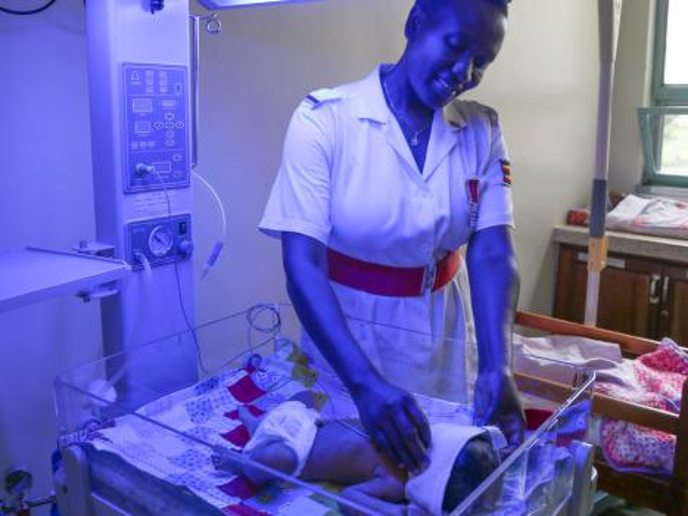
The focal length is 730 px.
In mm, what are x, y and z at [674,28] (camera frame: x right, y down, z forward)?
(1637, -1140, 3766)

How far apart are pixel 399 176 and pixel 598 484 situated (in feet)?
4.28

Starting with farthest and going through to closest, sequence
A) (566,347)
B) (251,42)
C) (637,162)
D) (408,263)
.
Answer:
1. (637,162)
2. (566,347)
3. (251,42)
4. (408,263)

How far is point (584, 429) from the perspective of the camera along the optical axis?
42.5 inches

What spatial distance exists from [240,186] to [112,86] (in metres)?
0.83

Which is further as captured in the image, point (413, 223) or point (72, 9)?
point (72, 9)

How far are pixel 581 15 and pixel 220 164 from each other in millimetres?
2419

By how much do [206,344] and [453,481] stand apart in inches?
22.8

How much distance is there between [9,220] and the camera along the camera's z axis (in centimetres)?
140

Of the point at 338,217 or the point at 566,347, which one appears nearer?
the point at 338,217

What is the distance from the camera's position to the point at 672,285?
3.33m

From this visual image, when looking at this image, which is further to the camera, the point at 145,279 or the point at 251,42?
the point at 251,42

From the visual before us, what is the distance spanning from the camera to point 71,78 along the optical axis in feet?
4.82

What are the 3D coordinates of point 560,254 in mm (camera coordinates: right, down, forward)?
(1051, -18, 3647)

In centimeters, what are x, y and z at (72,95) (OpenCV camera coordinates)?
(-56, -34, 148)

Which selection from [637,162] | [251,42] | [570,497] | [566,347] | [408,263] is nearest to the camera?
[570,497]

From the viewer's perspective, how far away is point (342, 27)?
7.13 feet

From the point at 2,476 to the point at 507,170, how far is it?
3.79ft

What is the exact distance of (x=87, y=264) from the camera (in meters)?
1.00

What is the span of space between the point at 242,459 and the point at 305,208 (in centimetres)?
42

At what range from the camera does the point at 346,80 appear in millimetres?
2225

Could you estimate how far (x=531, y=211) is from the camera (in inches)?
132

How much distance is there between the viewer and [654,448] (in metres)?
1.94
